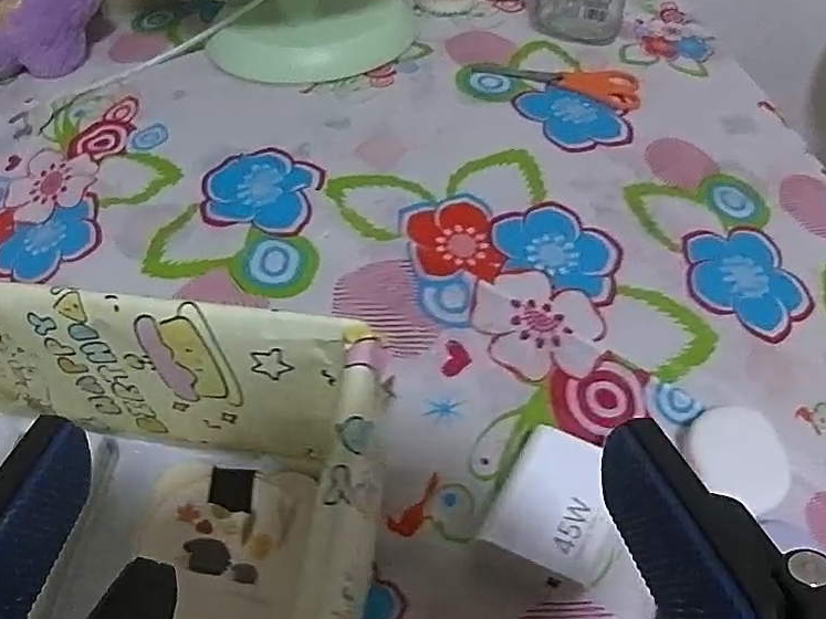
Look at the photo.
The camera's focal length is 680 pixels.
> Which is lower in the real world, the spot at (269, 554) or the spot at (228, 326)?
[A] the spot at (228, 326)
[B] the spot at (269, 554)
B
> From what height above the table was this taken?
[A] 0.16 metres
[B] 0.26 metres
B
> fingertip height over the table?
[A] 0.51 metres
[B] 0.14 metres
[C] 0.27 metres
B
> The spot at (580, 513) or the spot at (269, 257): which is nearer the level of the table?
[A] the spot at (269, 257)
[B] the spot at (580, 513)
A
